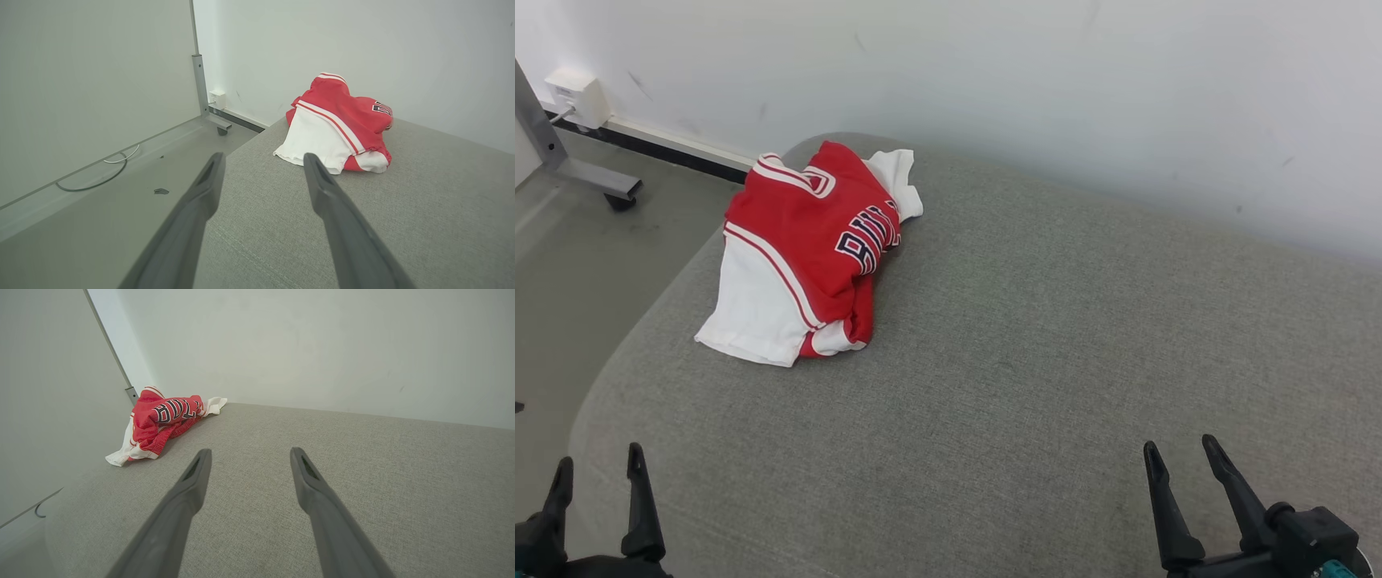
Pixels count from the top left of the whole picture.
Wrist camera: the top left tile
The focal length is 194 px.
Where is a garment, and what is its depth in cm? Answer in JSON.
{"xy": [337, 128], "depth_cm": 31.6}
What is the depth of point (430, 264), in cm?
20.1
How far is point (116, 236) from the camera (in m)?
0.554
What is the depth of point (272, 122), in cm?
94.7
